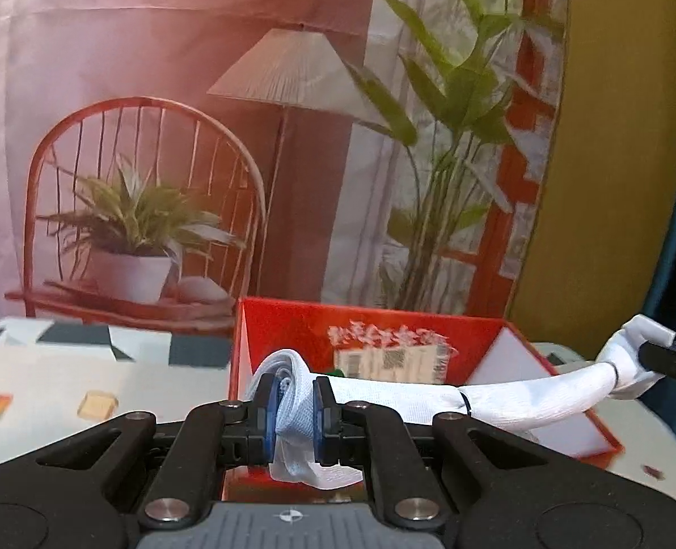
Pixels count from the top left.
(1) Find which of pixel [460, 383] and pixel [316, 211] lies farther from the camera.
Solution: Pixel [316, 211]
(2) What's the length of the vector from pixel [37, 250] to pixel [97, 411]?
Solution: 37.7 centimeters
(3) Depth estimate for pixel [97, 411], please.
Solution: 37.3 centimeters
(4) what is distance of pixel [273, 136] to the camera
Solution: 60.5 centimeters
